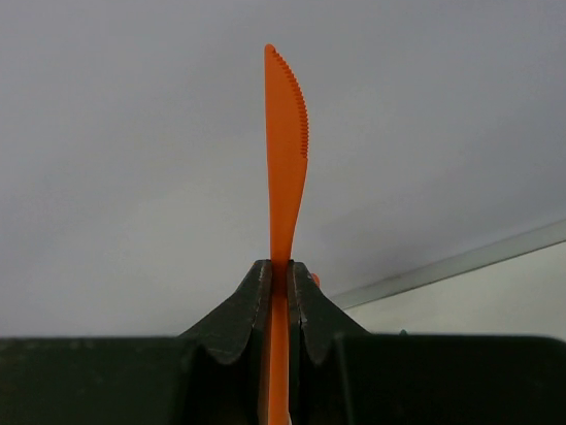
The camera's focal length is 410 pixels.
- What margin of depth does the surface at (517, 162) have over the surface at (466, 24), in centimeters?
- How much farther the surface at (517, 162) is than the surface at (466, 24) from the camera: 7.0 cm.
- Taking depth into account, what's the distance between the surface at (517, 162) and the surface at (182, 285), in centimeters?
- Between the surface at (517, 162) and the surface at (182, 285), the distance is 36.9 cm.
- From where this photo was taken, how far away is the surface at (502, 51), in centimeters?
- From where the picture was taken, the surface at (502, 51) is about 28.4 cm away.
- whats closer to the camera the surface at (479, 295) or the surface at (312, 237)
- For the surface at (479, 295) versus the surface at (312, 237), closer to the camera is the surface at (479, 295).
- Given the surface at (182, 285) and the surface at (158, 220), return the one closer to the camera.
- In this photo, of the surface at (182, 285) and the surface at (158, 220), the one closer to the camera is the surface at (158, 220).
